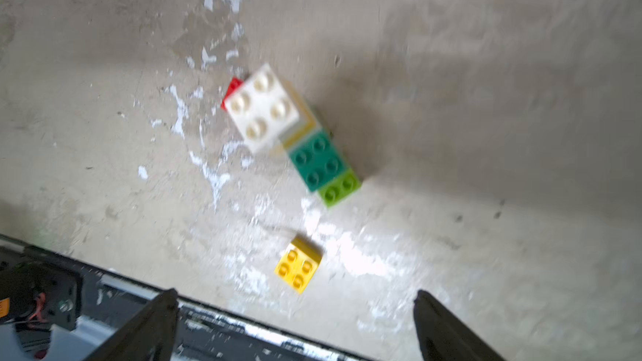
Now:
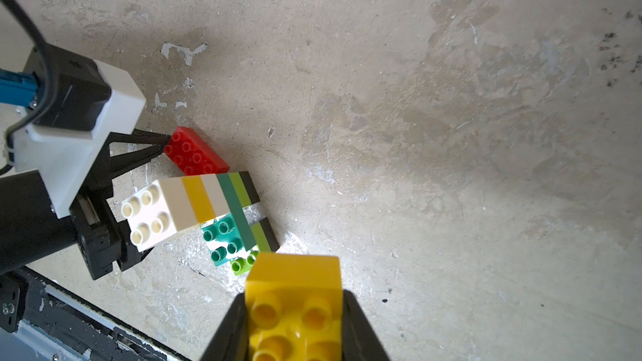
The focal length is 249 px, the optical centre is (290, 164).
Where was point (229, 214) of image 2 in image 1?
[321, 131]
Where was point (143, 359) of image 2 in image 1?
[218, 334]
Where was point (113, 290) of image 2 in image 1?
[176, 267]
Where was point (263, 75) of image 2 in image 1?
[322, 1]
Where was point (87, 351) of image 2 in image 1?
hidden
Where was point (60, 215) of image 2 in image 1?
moved
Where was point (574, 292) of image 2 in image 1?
out of view
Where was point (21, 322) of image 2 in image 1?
[80, 319]
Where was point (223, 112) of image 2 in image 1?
[280, 51]
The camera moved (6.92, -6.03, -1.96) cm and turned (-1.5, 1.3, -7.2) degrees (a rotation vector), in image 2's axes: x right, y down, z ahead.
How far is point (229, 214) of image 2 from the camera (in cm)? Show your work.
Same point in image 1: (321, 131)
Lens distortion: small
With the camera's turn undone = (321, 131) rotated by (1.5, -1.3, 7.2) degrees = (320, 128)
Shift in x = 320 − 229 = 91 px
Pixels from centre = 320 − 290 = 30 px
Depth = (focal length × move right − pixels from centre × move ahead) ÷ shift = (249 × 6.92 − 30 × (-1.96)) ÷ 91 = (1723.08 − (-58.8)) ÷ 91 = 1781.88 ÷ 91 = 19.6 cm
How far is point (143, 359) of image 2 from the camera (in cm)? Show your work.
Same point in image 1: (218, 334)
Lens distortion: small, but non-square pixels can throw off triangulation
Estimated depth ≈ 29.7 cm
